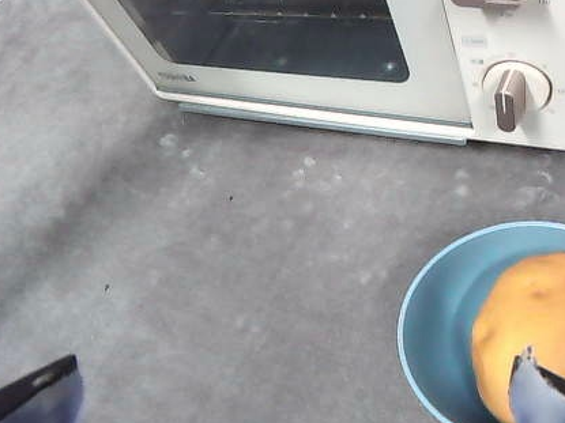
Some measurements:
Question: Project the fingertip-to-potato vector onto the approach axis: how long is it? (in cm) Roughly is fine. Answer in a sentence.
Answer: Along the tool axis, the potato sits beyond the tool tip by 14 centimeters.

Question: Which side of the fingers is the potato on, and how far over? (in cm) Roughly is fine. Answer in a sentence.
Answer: The lateral offset of the potato from the gripper fingertips is 12 centimeters to the right.

